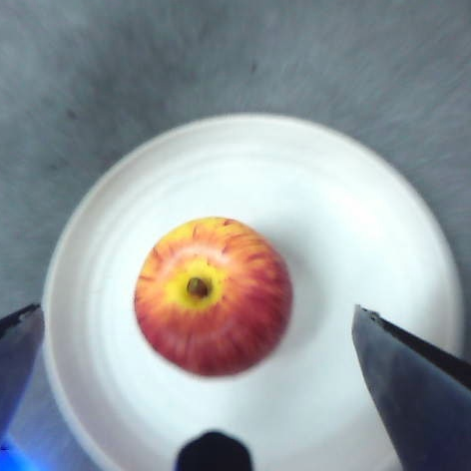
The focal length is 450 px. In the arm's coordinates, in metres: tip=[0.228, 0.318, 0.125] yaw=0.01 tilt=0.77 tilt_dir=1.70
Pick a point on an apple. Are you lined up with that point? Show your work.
Apple: pixel (213, 292)
Where the gripper would land, going straight down: (231, 361)
Gap right in the picture ≈ -0.002 m
Gap up in the picture ≈ 0.018 m
Picture right, in the arm's axes = (cos(yaw), sin(yaw)) = (cos(0.01), sin(0.01)) = (1.000, 0.010)
Picture up, in the arm's axes = (-sin(yaw), cos(yaw)) = (-0.010, 1.000)
Move = gap right * picture right + gap up * picture up = -0.002 * (1.000, 0.010) + 0.018 * (-0.010, 1.000) = (-0.002, 0.018) m
Goal = tip + move = (0.228, 0.318) + (-0.002, 0.018) = (0.226, 0.336) m
Distance to move = sqrt((-0.002)^2 + 0.018^2) = 0.018 m
Lined up (within 0.02 m)? 0.018 < 0.02, so yes
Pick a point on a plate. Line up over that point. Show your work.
Plate: pixel (360, 222)
Where the gripper would land, going straight down: (231, 361)
Gap right in the picture ≈ 0.072 m
Gap up in the picture ≈ 0.070 m
Picture right, in the arm's axes = (cos(yaw), sin(yaw)) = (cos(0.01), sin(0.01)) = (1.000, 0.010)
Picture up, in the arm's axes = (-sin(yaw), cos(yaw)) = (-0.010, 1.000)
Move = gap right * picture right + gap up * picture up = 0.072 * (1.000, 0.010) + 0.070 * (-0.010, 1.000) = (0.071, 0.071) m
Goal = tip + move = (0.228, 0.318) + (0.071, 0.071) = (0.299, 0.389) m
Distance to move = sqrt(0.071^2 + 0.071^2) = 0.100 m
Lined up already (within 0.02 m)? 0.100 >= 0.02, so no
